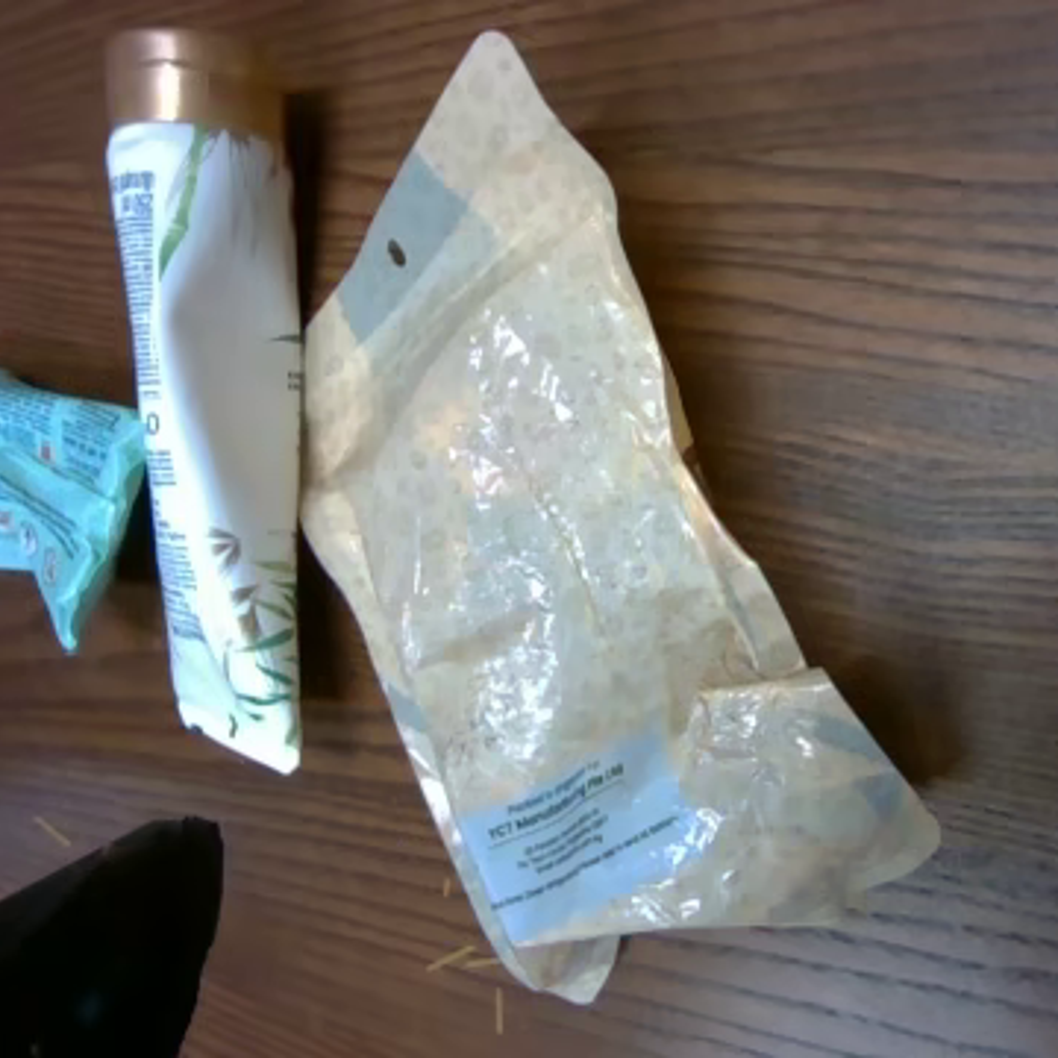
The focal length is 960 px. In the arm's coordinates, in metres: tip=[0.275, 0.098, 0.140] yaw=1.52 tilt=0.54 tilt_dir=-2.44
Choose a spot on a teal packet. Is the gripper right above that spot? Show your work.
Teal packet: at (22, 459)
Spot straight below the gripper: (907, 643)
Gap right in the image ≈ -0.297 m
Gap up in the image ≈ 0.046 m
Image right, in the arm's axes = (cos(yaw), sin(yaw)) = (cos(1.52), sin(1.52)) = (0.051, 0.999)
Image up, in the arm's axes = (-sin(yaw), cos(yaw)) = (-0.999, 0.051)
Move = gap right × image right + gap up × image up = -0.297 × (0.051, 0.999) + 0.046 × (-0.999, 0.051) = (-0.061, -0.294) m
Target = tip + move = (0.275, 0.098) + (-0.061, -0.294) = (0.214, -0.196) m
Length of the move = √((-0.061)² + (-0.294)²) = 0.300 m
Lined up (within 0.02 m)? 0.300 ≥ 0.02, so no
